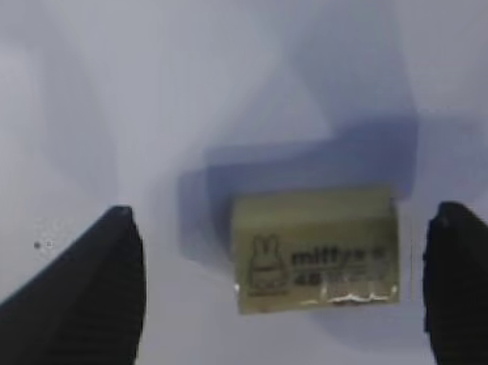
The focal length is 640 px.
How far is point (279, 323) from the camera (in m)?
0.14
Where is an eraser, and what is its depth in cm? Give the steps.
Pixel: (315, 267)
Edge pixels: (233, 254), (398, 243)
Size in pixels = sqrt((398 - 233)^2 + (254 - 243)^2) = 165 px
True size: about 3.1 cm
Distance = focal length * true size / size in pixels = 640 * 3.1 / 165 = 12.0 cm
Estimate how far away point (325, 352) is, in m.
0.15
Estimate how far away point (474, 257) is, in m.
0.10
